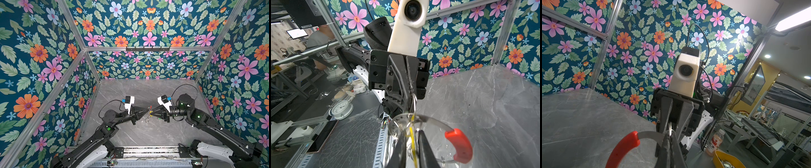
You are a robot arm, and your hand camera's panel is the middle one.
### Tell which is farther away: pixel (506, 79) or pixel (401, 140).
Pixel (506, 79)

### camera to the yellow plastic tag seen at (413, 145) distance pls
A rough figure will do.
8 centimeters

### Find the depth of pixel (449, 91). A rough figure will do.
59 centimeters

### Find out if pixel (448, 48) is farther than 30 centimeters from the camera
True or false?
True

### Depth of pixel (442, 90) from the viewer? A rough figure will do.
61 centimeters

### How far apart are pixel (442, 90) and the yellow plastic tag seen at (413, 145) in real space, point to point? A rough figure will do.
56 centimeters

### Is the separation between pixel (388, 90) and the camera under 30 centimeters? True or false?
True

